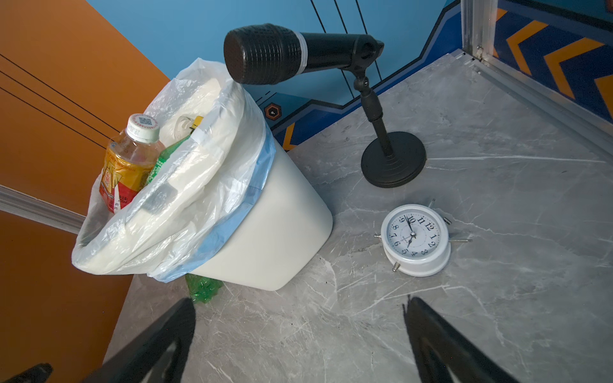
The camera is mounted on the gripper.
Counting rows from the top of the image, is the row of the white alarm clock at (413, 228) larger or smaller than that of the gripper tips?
smaller
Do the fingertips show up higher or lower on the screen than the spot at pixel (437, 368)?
higher
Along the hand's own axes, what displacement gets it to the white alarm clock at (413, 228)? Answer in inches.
right 6.4 / down 3.8 / forward 7.1
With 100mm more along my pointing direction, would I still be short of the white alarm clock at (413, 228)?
yes
